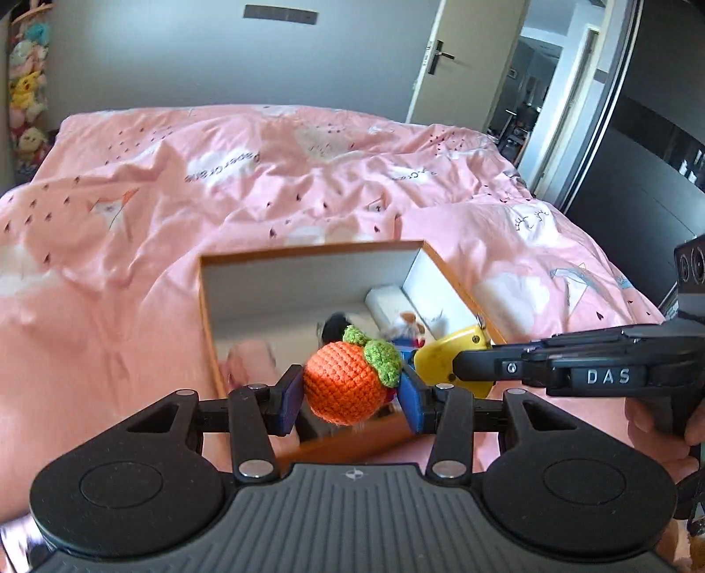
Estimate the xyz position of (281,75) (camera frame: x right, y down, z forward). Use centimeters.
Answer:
(-42.5, -129.6, 160.5)

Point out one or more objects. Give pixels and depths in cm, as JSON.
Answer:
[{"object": "box floor", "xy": [247, 326], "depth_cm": 40.2}, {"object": "open door", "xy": [445, 57], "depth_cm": 172.5}, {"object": "rumpled pink duvet", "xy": [176, 185], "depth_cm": 57.8}]

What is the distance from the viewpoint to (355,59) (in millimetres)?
1674

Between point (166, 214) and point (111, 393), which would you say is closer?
point (111, 393)

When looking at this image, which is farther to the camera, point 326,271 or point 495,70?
point 495,70

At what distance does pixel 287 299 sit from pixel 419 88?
204.8cm

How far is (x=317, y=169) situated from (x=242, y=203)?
0.721 feet

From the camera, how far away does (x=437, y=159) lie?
1.021m

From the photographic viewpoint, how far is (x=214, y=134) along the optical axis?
2.140 ft

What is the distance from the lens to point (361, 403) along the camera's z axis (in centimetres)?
13.5

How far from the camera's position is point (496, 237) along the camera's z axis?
24.28 inches

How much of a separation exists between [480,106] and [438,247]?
7.516 feet

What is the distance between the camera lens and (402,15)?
1.508m

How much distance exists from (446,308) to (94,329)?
1.445 ft

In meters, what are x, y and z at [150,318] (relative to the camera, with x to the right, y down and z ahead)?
(-0.247, 0.029, 0.346)

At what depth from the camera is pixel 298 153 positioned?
79.7 cm

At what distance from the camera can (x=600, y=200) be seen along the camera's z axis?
1.568m
